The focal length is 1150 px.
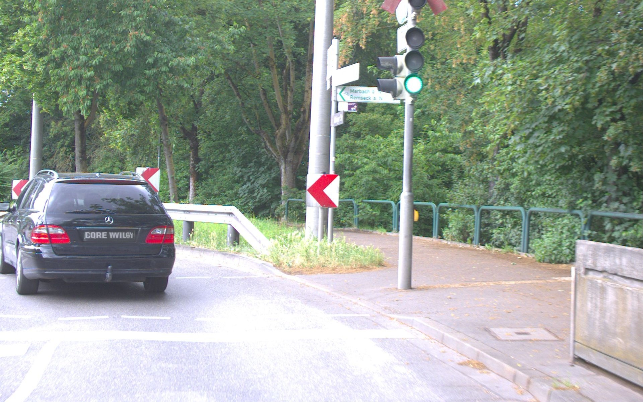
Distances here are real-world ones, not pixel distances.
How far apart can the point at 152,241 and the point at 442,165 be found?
2281 cm

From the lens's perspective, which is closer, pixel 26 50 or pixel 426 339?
pixel 426 339

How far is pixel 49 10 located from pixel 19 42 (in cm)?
399

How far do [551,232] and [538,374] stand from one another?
1421cm

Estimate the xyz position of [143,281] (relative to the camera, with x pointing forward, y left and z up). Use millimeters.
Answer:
(12720, 1946, -928)

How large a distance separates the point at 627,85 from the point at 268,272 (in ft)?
19.1

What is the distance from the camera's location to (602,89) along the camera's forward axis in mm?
16547

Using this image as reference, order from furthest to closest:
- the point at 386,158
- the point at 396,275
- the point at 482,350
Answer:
the point at 386,158 > the point at 396,275 > the point at 482,350

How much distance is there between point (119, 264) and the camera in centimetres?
1263

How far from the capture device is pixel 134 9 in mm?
27504

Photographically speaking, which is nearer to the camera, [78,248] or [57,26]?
[78,248]

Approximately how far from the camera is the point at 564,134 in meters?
17.4

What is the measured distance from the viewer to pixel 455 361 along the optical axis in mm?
9537

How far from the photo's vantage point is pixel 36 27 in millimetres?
28933

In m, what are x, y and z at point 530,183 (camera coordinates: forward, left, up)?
(22.06, -4.05, 0.27)

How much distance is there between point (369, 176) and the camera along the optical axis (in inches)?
1363

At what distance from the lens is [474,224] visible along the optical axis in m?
24.9

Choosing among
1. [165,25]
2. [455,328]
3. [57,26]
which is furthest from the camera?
[165,25]

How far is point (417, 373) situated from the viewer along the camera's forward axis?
889 centimetres

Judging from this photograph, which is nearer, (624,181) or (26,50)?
(624,181)

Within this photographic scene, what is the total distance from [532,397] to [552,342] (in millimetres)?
2060

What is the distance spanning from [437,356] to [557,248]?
9268mm

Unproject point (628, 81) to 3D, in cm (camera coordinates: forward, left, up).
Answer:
(1609, -433, 161)
